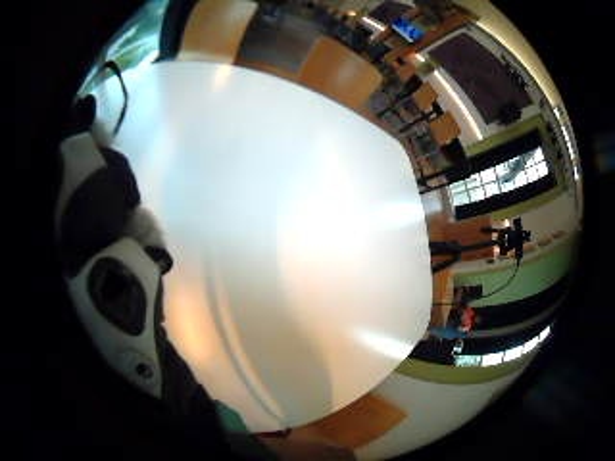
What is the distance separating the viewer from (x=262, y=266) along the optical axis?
0.162 m

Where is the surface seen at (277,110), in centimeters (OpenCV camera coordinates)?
(-6.1, -19.6, 21.2)

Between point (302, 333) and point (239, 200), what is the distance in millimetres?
193

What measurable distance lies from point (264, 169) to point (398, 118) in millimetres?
3427

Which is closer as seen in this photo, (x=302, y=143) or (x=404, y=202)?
(x=302, y=143)

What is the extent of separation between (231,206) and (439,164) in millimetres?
3877

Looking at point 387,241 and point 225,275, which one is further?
point 387,241

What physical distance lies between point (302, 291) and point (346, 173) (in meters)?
0.215

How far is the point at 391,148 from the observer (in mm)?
396

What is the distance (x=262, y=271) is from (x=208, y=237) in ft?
0.241

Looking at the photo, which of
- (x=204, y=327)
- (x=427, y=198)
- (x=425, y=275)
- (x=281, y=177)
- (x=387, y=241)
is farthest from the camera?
(x=427, y=198)

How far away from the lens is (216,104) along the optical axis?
15.6cm

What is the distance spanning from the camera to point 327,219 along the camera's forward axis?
221mm

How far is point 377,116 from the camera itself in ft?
7.679

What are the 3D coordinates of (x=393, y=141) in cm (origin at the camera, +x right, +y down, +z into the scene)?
(28.2, -28.1, 42.4)

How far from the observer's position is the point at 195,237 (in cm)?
13.0

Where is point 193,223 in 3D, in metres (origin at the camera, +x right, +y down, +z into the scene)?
(-0.131, 0.003, 0.131)

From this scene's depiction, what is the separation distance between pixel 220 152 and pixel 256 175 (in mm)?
59

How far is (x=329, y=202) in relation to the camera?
0.230 meters

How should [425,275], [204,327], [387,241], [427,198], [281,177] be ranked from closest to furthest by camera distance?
1. [204,327]
2. [281,177]
3. [387,241]
4. [425,275]
5. [427,198]

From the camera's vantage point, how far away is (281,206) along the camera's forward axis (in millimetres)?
188

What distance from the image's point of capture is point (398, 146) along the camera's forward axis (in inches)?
17.33

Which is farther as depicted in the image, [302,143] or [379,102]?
[379,102]
